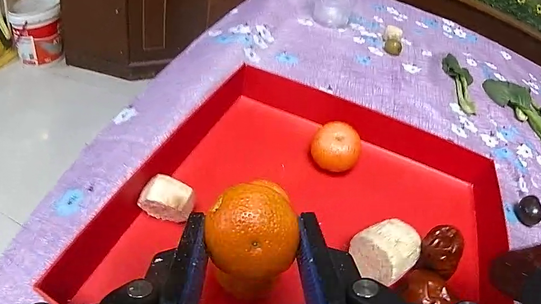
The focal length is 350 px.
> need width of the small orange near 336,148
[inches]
Around 1.4 inches
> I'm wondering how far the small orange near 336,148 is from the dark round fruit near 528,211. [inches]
Around 7.8 inches
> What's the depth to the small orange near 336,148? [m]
Around 0.235 metres
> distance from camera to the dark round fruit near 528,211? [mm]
Around 228 millimetres
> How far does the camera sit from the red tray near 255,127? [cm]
Around 27.7 centimetres
